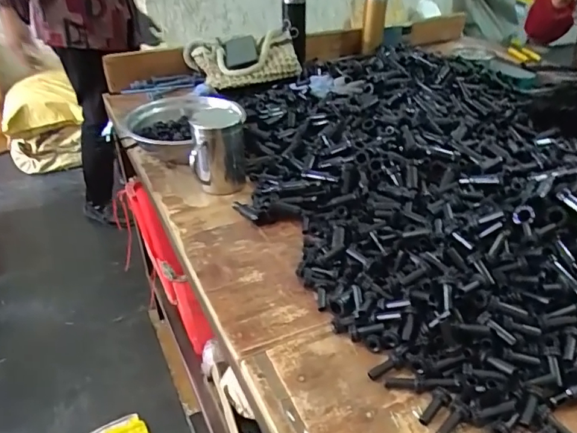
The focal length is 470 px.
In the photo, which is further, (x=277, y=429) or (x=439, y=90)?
(x=439, y=90)

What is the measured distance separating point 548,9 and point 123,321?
1.549 m

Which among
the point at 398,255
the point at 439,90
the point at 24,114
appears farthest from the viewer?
the point at 24,114

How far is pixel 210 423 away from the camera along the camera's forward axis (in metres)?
1.060

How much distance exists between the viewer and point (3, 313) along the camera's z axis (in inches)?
59.43

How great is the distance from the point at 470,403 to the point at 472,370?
0.098ft

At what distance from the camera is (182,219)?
706 millimetres

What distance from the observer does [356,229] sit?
1.984 feet

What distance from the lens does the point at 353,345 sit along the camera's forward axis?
1.649 feet

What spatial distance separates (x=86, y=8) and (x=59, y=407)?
48.14 inches

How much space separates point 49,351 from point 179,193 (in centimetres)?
96.1

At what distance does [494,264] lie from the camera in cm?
52.0

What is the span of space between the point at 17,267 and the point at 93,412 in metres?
0.747

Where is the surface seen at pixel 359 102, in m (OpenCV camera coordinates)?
(0.137, -0.221, 0.910)

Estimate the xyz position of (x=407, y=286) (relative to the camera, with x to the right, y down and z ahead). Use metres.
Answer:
(0.132, 0.077, 0.520)

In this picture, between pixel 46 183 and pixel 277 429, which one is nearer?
pixel 277 429

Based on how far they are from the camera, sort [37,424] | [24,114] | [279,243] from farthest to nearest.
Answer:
[24,114] → [37,424] → [279,243]

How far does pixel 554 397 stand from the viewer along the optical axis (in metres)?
0.434

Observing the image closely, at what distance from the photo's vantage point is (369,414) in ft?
1.439

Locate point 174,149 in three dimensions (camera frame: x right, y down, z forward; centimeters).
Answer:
(-19.1, -11.2, 79.1)

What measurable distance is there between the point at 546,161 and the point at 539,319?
26.4cm

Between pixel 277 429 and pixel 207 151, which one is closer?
pixel 277 429

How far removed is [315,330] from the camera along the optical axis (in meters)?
0.523
